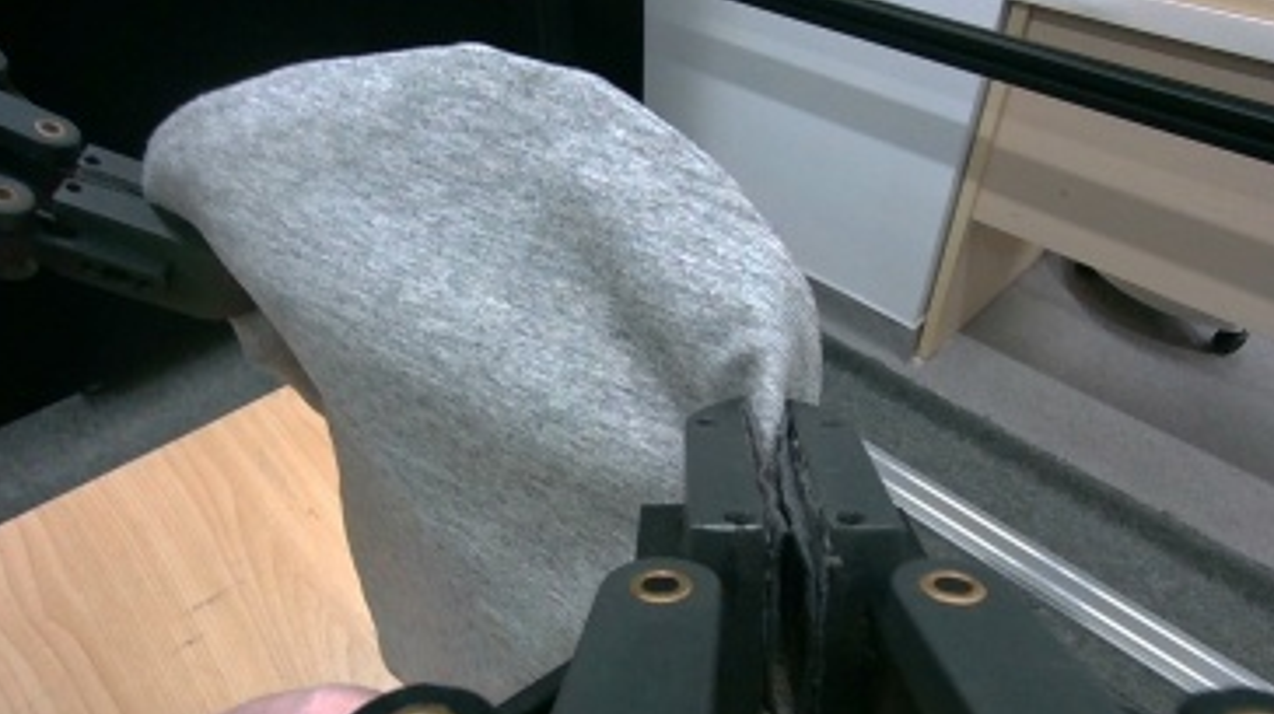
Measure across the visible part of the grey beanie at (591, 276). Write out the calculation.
Physical size ≈ 9.3 cm
Endpoints: (325, 412), (744, 199)
Apparent size = sqrt((744 - 325)^2 + (412 - 199)^2) = 470 px
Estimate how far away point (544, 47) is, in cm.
137.7
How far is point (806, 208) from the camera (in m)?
1.512
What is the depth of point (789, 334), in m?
0.122
